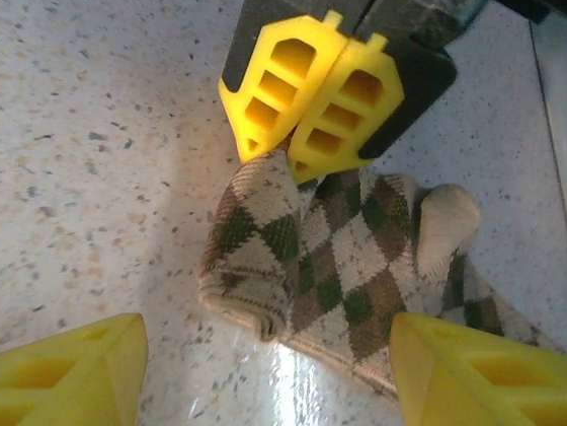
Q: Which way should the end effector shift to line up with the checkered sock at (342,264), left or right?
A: right
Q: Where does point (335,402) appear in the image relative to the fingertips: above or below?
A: below
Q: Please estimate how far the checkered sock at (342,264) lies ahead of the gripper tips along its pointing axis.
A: approx. 5.7cm
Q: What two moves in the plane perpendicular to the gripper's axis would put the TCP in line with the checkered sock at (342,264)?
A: 2.9cm to the right and 2.3cm down
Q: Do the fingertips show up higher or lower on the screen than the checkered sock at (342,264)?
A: lower
